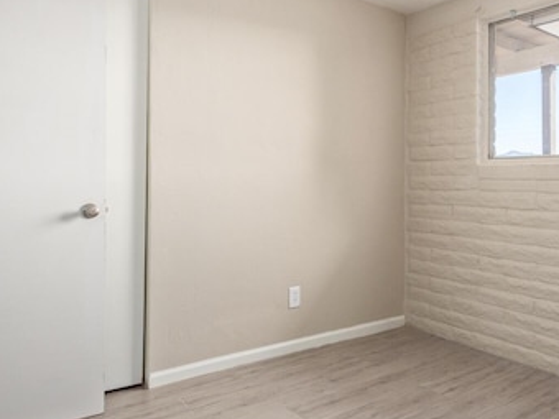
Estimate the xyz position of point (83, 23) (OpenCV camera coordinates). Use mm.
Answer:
(-847, -826, 2322)

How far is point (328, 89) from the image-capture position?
10.6ft

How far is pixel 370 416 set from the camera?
229cm

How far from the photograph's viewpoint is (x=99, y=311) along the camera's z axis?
2.45 m

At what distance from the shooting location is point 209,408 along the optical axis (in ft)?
8.13

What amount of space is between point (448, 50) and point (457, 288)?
1.64 metres

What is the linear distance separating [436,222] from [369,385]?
1288 millimetres

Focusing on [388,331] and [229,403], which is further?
[388,331]

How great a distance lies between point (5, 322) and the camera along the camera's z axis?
89.3 inches

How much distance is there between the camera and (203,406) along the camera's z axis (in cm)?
250

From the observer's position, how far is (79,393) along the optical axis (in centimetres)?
242

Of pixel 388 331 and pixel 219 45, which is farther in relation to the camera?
pixel 388 331

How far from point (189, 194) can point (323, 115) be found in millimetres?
1026

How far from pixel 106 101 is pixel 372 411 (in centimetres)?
193

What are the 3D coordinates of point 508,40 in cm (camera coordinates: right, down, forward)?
(148, -109, 294)

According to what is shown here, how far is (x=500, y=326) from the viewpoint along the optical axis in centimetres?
293

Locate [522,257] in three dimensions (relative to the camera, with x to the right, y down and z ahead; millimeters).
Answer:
(1449, 290, 2780)

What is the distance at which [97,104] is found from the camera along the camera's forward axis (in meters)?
2.37

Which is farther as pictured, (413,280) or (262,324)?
(413,280)

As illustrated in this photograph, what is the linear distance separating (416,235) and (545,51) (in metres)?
1.54

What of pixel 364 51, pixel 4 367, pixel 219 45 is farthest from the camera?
pixel 364 51

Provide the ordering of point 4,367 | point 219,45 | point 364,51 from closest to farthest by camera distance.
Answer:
point 4,367, point 219,45, point 364,51

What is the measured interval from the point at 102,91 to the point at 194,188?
684mm
